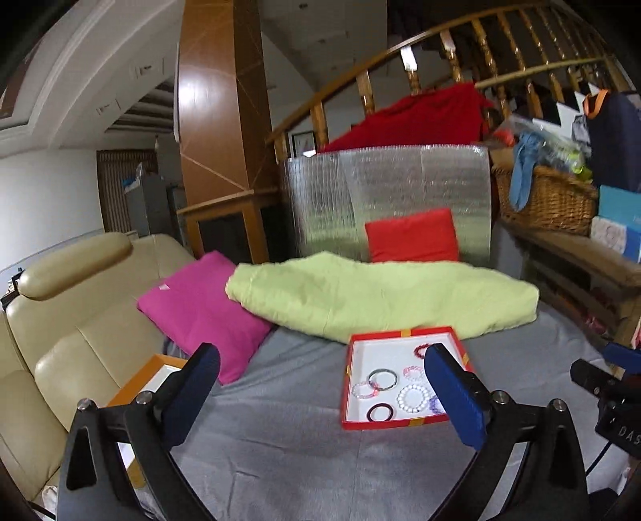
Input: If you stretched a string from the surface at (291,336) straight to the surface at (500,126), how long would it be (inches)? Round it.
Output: around 42 inches
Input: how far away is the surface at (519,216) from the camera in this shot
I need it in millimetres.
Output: around 659 millimetres
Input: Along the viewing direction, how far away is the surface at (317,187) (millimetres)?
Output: around 1106 millimetres
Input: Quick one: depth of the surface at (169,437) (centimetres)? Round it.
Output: around 6 centimetres
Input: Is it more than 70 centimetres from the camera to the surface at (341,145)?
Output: yes
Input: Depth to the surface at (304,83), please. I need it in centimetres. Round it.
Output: around 306 centimetres
